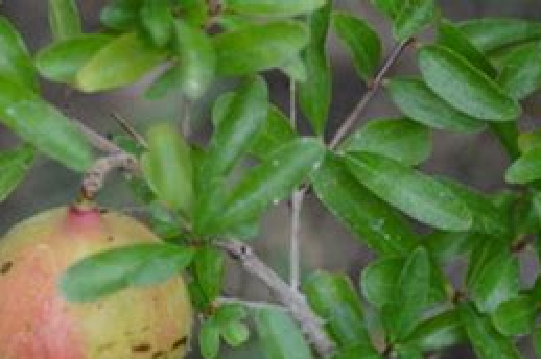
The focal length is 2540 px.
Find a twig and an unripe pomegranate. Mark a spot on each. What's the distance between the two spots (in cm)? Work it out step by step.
Twig: at (280, 293), depth ≈ 51.6 cm
Unripe pomegranate: at (74, 349), depth ≈ 48.5 cm
Difference in the image plane ≈ 4.3 cm
Depth difference = 51.6 − 48.5 = 3.1 cm
Total distance = √(difference in the image plane² + depth difference²) = √(4.3² + 3.1²) = 5.3 cm
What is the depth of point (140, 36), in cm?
47.3
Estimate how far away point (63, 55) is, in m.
0.476
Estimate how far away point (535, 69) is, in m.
0.507
